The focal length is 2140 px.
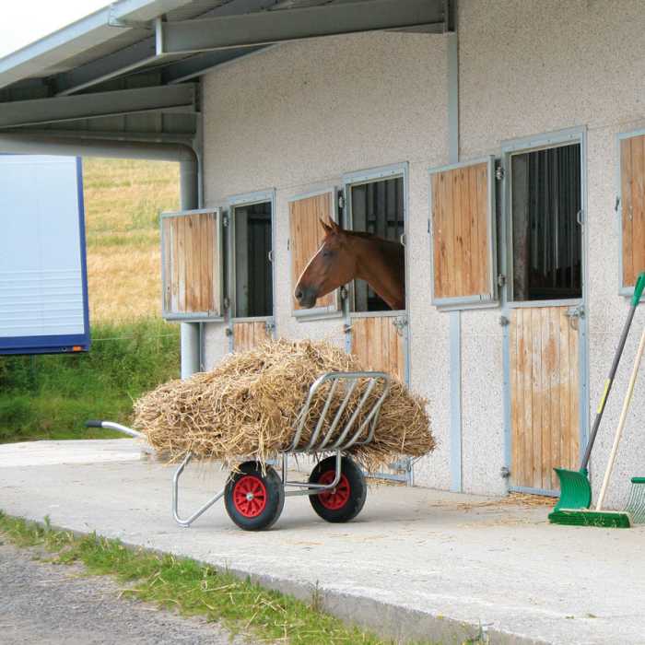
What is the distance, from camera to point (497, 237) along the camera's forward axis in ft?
45.1

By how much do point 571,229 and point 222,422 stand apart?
4229mm

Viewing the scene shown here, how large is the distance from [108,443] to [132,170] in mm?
48599

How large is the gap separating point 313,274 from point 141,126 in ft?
21.3

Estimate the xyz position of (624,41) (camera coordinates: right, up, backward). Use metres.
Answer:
(1.72, 1.60, -12.23)

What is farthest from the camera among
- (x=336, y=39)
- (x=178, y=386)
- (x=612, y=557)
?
(x=336, y=39)

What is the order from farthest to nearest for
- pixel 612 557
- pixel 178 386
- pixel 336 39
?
pixel 336 39
pixel 178 386
pixel 612 557

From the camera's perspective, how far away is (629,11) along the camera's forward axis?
39.9ft

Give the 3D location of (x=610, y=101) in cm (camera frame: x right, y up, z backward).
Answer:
(166, 127, -1237)

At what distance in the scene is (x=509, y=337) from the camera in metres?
13.7

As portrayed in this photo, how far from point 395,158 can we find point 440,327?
57.7 inches

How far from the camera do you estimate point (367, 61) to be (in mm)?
16142

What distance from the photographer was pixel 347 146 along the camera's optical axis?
16419 millimetres

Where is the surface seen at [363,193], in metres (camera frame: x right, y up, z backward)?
(0.32, 1.01, -16.67)

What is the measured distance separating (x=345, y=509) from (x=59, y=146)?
9429 millimetres

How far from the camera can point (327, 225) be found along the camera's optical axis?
15.5m

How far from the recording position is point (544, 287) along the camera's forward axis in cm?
1439

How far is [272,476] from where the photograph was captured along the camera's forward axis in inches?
442

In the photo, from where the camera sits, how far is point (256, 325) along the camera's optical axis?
60.4 feet

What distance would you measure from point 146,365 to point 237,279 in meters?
21.7

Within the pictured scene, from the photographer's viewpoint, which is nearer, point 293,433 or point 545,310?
point 293,433

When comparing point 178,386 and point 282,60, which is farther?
point 282,60

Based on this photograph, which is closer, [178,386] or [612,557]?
[612,557]
